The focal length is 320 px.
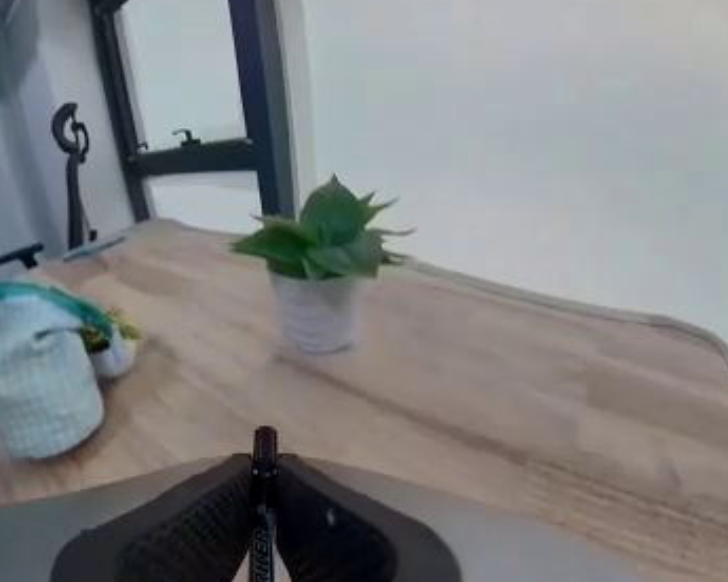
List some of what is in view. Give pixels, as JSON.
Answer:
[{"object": "thin black marker pen", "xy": [260, 578]}]

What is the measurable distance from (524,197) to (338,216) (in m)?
0.607

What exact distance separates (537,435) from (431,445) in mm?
95

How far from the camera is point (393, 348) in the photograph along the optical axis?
13.85 inches

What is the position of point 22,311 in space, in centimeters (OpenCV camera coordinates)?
(-27.7, 1.5, 16.5)

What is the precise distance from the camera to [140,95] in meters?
1.063

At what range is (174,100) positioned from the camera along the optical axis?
1.009m

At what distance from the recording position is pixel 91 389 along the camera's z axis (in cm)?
20.6

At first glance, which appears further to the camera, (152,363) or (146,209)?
(146,209)

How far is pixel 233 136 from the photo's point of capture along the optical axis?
0.993 m

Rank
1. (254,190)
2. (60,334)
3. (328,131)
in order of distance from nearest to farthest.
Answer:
(60,334)
(328,131)
(254,190)

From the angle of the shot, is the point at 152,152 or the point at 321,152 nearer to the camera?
the point at 321,152

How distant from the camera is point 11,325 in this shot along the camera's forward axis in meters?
0.155

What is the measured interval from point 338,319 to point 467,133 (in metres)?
0.633

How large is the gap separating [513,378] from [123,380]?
1.347 ft

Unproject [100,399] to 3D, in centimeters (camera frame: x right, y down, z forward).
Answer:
(-23.5, 10.3, 21.6)

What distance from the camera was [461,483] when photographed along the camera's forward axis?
22.0 cm

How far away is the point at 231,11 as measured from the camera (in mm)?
682
